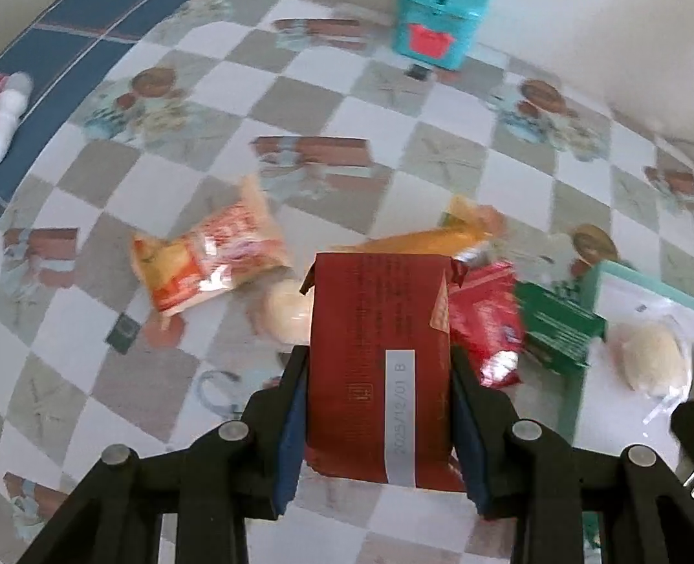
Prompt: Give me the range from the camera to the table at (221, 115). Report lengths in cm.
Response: Estimated at 30.4 cm.

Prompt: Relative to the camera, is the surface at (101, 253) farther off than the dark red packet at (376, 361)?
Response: Yes.

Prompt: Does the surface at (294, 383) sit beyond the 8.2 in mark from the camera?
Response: No.

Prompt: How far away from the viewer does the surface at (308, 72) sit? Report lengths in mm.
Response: Roughly 329 mm from the viewpoint.

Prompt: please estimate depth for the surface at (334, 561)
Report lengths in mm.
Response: Somewhere near 201 mm.

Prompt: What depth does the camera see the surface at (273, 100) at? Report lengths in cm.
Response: 31.3 cm.

